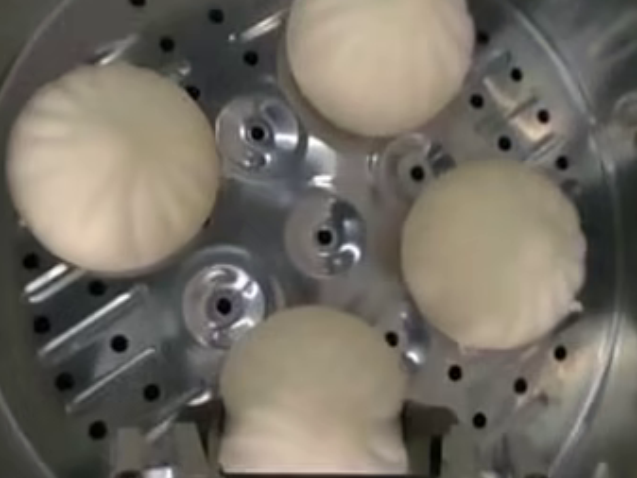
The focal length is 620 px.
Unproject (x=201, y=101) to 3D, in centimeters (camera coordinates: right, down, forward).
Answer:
(-4.8, -5.6, 25.1)

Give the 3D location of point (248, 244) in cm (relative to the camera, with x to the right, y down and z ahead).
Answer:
(-2.8, 0.2, 24.8)

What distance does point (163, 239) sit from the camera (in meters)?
0.215

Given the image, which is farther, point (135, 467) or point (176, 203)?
point (176, 203)

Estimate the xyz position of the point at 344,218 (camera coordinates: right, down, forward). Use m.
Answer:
(0.010, -0.008, 0.257)

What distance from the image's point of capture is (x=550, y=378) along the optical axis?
270 millimetres

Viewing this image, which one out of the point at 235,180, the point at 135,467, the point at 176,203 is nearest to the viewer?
the point at 135,467

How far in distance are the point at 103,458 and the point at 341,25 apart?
7.73 inches

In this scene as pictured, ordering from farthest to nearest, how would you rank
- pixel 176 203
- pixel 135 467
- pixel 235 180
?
pixel 235 180, pixel 176 203, pixel 135 467

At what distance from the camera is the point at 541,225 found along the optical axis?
0.757ft

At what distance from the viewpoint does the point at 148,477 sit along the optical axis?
147 millimetres

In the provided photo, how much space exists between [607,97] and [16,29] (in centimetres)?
23.1

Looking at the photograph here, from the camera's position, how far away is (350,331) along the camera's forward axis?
0.239 meters

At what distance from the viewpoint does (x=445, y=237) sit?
0.237m

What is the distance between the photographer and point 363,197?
26.0 centimetres

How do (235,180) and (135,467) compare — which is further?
(235,180)

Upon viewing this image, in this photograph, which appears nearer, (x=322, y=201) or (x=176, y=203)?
(x=176, y=203)

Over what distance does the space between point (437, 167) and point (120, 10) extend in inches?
5.67

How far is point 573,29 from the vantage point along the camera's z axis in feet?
0.856

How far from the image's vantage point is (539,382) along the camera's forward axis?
271 millimetres

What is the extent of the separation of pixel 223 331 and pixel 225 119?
0.087 meters

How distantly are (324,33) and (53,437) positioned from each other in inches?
7.35

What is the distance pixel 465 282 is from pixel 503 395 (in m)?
0.070
